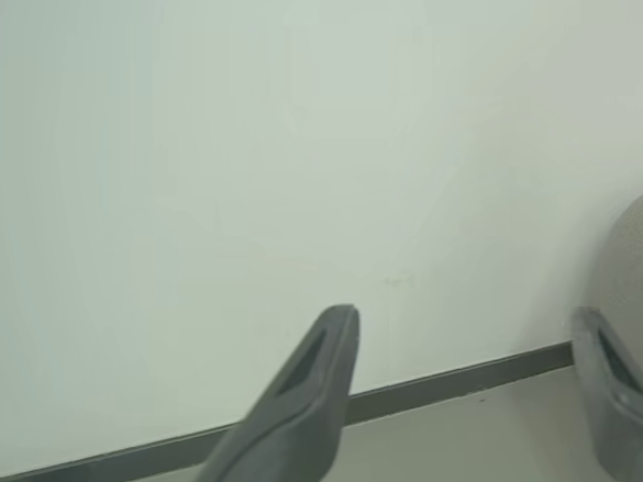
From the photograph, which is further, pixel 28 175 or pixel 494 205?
pixel 494 205

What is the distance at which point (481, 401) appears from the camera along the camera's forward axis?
2.334 ft

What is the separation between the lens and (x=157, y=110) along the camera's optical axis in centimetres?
51.6

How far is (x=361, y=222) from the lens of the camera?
59.0 cm

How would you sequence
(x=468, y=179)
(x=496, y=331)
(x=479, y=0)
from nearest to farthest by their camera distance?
1. (x=479, y=0)
2. (x=468, y=179)
3. (x=496, y=331)

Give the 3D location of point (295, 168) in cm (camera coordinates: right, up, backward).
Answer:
(-2.2, 7.0, -55.4)

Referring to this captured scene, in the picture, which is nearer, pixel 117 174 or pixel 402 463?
pixel 117 174

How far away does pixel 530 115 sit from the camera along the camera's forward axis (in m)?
0.564

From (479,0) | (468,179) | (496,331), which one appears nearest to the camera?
(479,0)

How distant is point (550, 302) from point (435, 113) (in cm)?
31.9

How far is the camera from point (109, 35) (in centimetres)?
48.7

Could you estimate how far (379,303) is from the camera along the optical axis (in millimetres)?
640

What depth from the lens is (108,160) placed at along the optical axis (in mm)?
528

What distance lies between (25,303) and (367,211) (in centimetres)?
33.6

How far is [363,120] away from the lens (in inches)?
21.36

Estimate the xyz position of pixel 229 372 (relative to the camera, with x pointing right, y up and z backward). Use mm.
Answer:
(-103, -152, -644)

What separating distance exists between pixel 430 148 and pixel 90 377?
0.430 metres

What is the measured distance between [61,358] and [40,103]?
0.253 metres

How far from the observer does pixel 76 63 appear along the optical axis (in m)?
0.492

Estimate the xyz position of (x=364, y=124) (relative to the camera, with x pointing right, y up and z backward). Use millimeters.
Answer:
(44, 115, -544)

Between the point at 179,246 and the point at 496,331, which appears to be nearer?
the point at 179,246

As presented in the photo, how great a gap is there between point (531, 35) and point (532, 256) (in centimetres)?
26.2

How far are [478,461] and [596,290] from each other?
26.4cm
